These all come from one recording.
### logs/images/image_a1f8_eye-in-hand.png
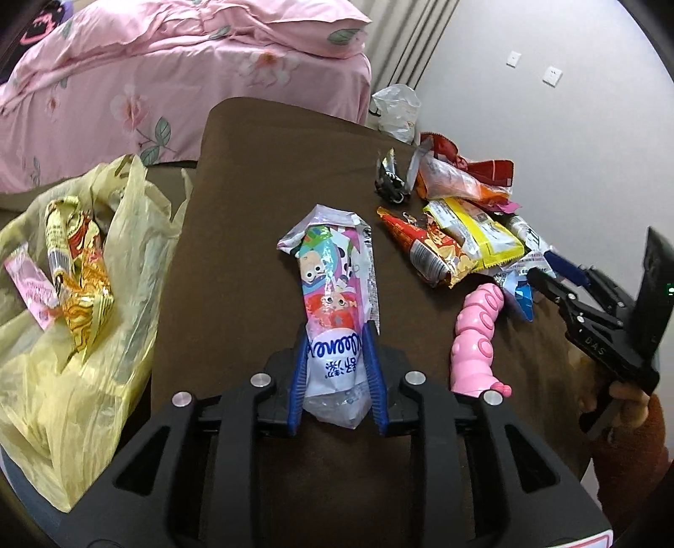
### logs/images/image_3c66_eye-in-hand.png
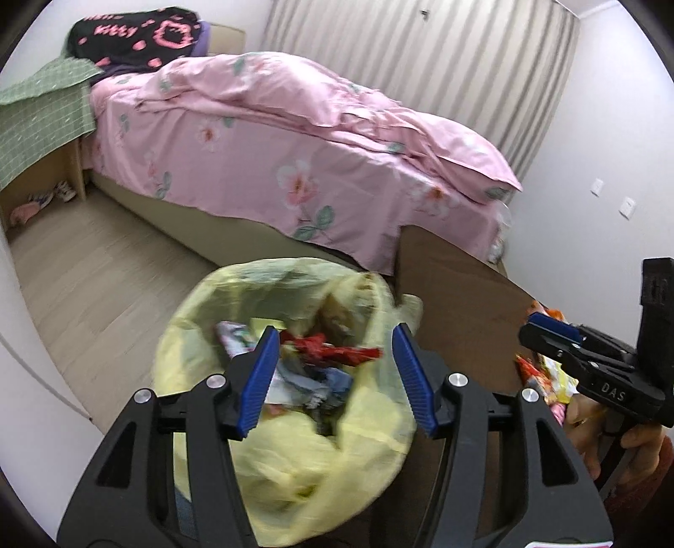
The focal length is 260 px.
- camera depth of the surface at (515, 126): 153 centimetres
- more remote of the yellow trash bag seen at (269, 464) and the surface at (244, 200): the surface at (244, 200)
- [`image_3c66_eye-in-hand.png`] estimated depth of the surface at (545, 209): 128 centimetres
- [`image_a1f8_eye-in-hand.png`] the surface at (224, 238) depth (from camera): 15 centimetres
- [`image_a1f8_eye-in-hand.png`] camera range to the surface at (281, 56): 31 centimetres
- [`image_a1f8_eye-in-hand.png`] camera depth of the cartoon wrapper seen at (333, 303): 12 centimetres
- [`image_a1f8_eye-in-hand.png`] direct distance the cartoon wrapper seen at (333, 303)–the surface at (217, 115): 28 centimetres
